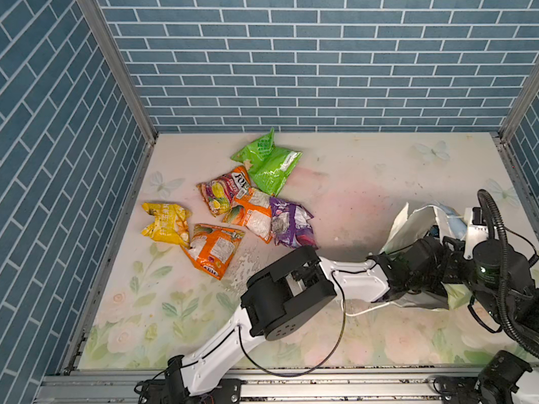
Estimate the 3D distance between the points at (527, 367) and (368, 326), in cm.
31.8
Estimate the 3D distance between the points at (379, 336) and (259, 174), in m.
0.514
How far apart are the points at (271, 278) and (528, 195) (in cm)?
93.0
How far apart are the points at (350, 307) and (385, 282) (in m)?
0.232
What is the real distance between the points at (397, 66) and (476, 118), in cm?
36.7
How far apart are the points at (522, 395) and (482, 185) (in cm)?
64.1
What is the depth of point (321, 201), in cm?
108.1
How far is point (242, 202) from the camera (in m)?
1.018
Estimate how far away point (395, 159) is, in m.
1.190
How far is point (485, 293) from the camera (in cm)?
57.7
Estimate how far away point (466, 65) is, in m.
1.083
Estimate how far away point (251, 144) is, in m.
1.129
